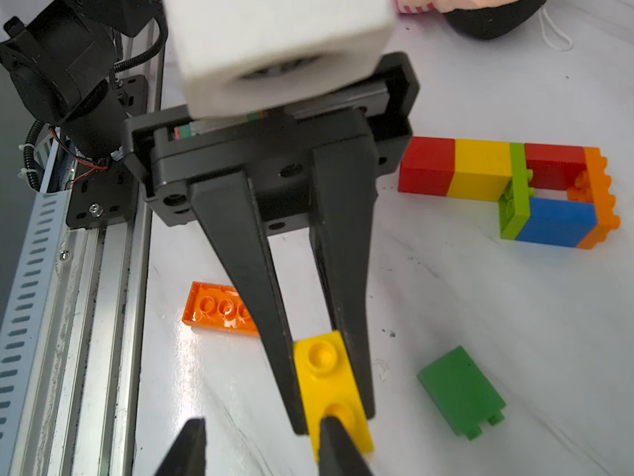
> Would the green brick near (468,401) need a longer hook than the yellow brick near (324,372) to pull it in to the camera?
yes
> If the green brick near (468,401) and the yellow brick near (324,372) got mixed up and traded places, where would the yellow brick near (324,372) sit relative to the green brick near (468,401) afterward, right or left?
right
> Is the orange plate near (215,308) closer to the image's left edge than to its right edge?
yes
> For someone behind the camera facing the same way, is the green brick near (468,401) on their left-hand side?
no
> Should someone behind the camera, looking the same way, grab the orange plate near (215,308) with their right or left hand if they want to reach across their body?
right
